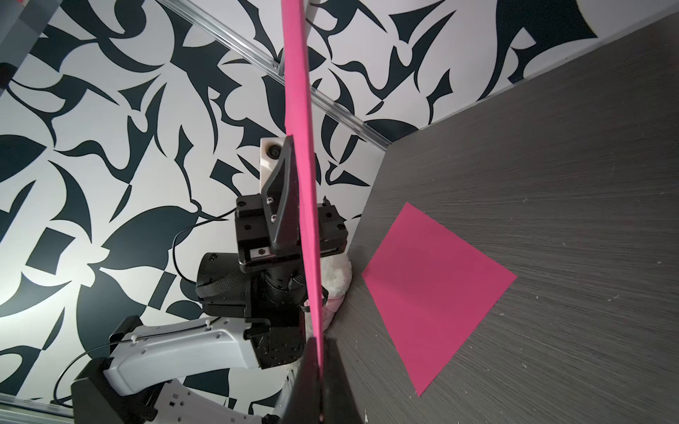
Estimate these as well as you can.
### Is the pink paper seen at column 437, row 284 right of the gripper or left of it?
right

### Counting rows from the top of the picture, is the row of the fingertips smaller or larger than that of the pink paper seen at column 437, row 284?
larger

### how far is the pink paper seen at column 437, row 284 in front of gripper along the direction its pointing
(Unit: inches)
about 10 inches

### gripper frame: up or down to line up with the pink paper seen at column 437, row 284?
down

